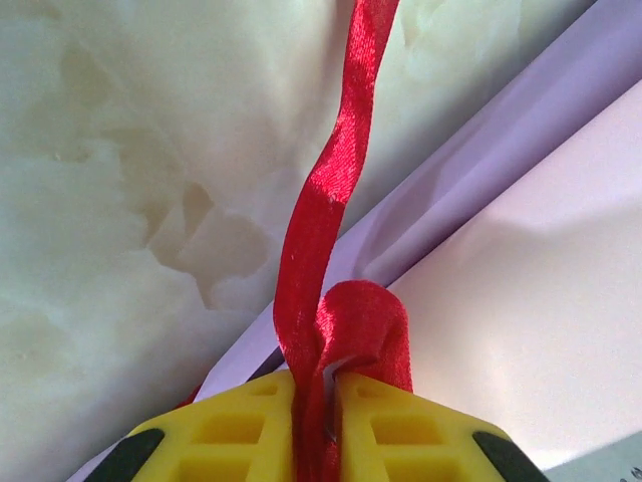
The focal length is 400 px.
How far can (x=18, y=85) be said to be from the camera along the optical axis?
0.065 metres

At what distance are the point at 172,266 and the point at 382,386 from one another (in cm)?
6.2

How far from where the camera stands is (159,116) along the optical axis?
8.0 cm

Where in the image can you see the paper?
(522, 301)

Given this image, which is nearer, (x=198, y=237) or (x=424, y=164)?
(x=198, y=237)

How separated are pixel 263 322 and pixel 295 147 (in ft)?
0.209

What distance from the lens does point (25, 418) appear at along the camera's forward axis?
0.112 metres

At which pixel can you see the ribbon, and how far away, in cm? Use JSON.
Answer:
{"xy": [331, 181], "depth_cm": 9.1}

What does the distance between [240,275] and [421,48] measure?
0.083m

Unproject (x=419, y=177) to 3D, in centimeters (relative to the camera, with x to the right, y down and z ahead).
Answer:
(3.3, -2.1, 12.4)

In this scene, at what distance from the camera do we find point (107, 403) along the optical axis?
127mm

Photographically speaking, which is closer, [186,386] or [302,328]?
[302,328]

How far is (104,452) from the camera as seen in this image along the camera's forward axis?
0.463 feet

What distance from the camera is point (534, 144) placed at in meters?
0.107

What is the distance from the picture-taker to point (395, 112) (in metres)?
0.115

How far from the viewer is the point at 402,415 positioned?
0.235 ft

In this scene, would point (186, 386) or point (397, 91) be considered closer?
point (397, 91)

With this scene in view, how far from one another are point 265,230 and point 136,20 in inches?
2.44

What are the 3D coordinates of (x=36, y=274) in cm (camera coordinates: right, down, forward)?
(-6.2, 0.7, 8.7)
